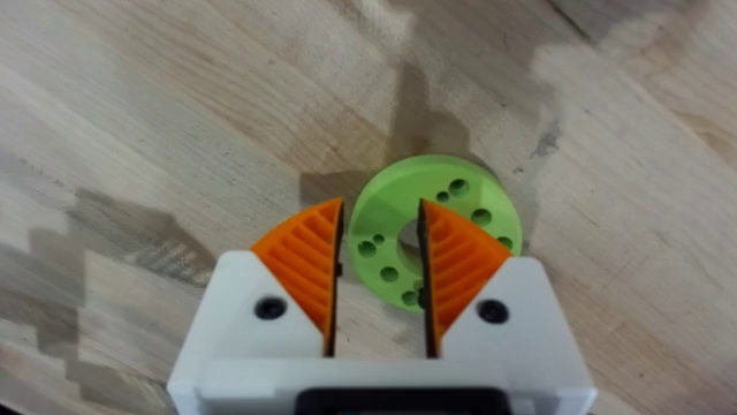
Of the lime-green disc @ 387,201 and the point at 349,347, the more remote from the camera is the point at 349,347.
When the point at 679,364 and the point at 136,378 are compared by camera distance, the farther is the point at 136,378.
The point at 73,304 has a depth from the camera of 0.280 m.
